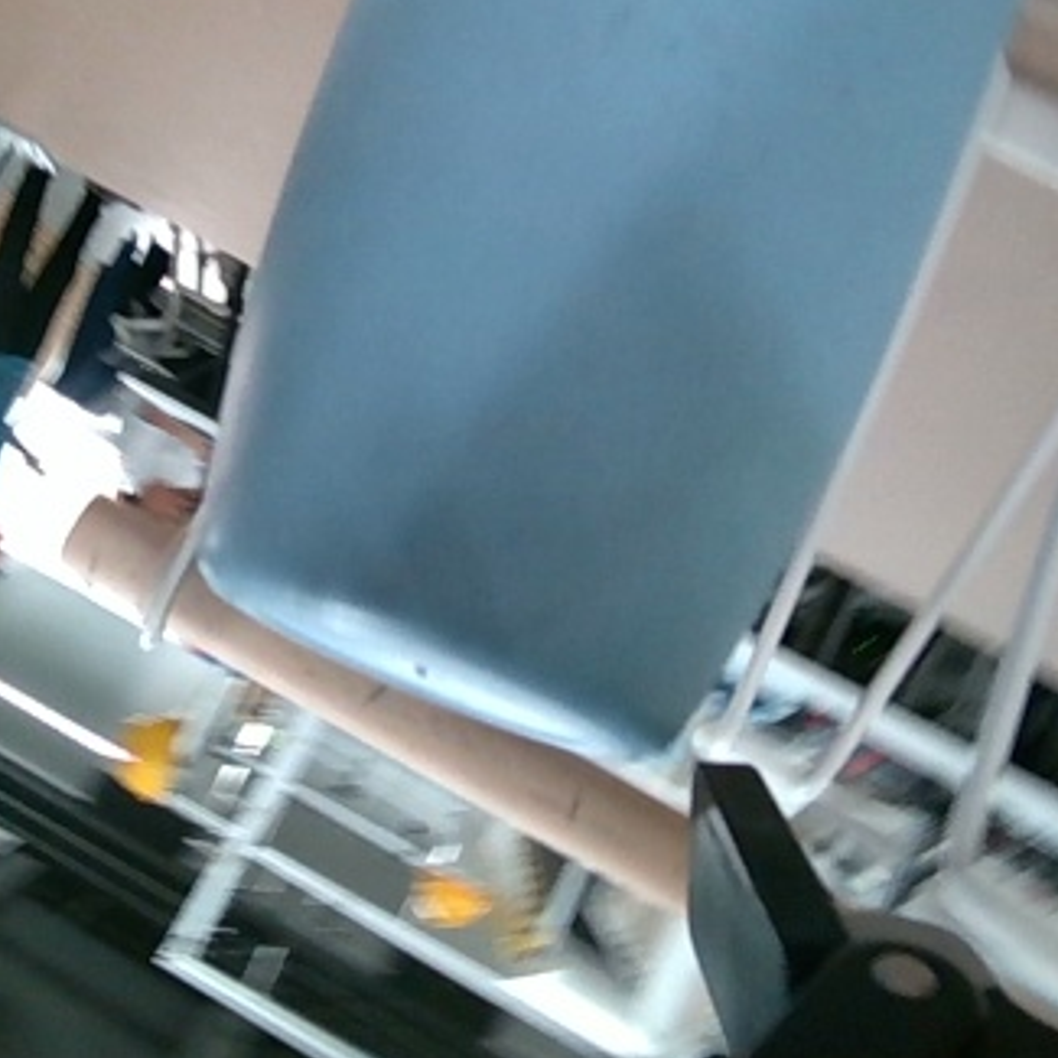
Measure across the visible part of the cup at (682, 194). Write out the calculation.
Actual size ≈ 6.8 cm
Endpoints: (329, 56), (914, 285)
Size in the image = √((914 − 329)² + (285 − 56)²) = 628 px
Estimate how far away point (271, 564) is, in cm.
12.8
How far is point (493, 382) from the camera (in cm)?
11.9
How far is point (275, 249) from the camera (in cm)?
14.2
